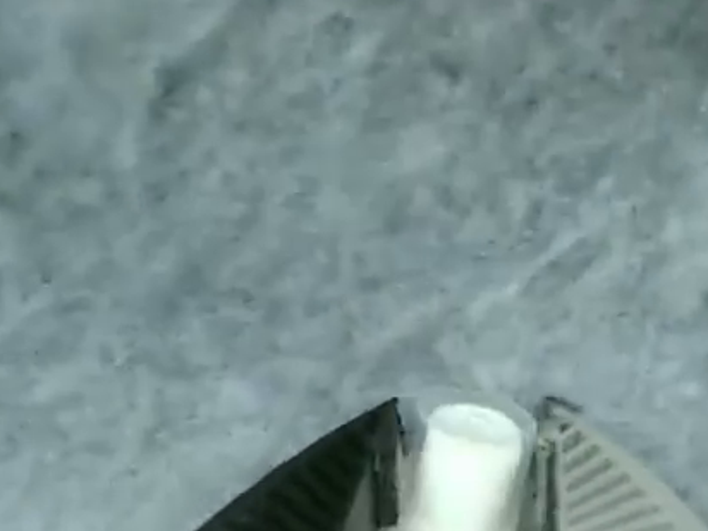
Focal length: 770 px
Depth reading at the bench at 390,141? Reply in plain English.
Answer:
That's 10.5 centimeters.
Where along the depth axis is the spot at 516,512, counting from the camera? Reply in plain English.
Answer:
Roughly 11.6 centimeters from the viewpoint.
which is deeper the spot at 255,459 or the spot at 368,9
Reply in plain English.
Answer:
It would be the spot at 255,459.
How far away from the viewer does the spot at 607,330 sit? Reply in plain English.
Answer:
About 10.8 centimeters.
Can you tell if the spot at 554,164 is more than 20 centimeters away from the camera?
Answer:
No.
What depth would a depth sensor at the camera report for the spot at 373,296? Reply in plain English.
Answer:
It's roughly 11.2 centimeters from the lens.
